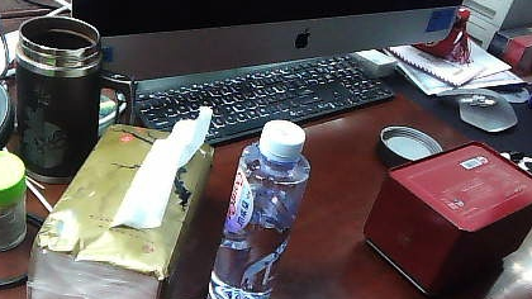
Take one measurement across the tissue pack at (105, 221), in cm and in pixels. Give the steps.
Physical size ≈ 10.1 cm
Edge pixels: (57, 203), (178, 250)
Size in the image = √((178 - 57)² + (250 - 203)²) = 130 px
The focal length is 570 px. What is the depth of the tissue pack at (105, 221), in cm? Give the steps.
Depth = focal length × physical size / size in the image = 570 × 10.1 / 130 = 44.3 cm
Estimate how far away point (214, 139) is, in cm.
71.0
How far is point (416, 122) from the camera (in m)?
0.86
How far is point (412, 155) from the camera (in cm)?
75.6
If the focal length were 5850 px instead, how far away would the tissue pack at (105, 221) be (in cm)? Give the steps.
Depth = focal length × physical size / size in the image = 5850 × 10.1 / 130 = 454.5 cm
